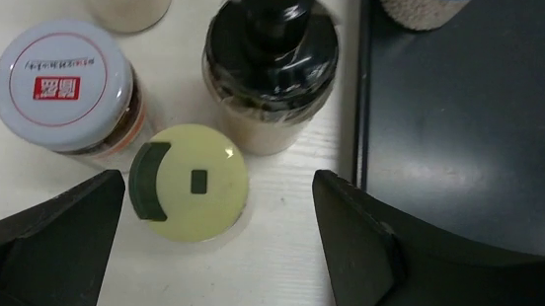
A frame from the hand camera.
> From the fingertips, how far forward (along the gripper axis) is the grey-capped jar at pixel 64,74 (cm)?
5.0
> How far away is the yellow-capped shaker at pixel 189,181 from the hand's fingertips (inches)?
0.4
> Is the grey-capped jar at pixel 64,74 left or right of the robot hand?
left
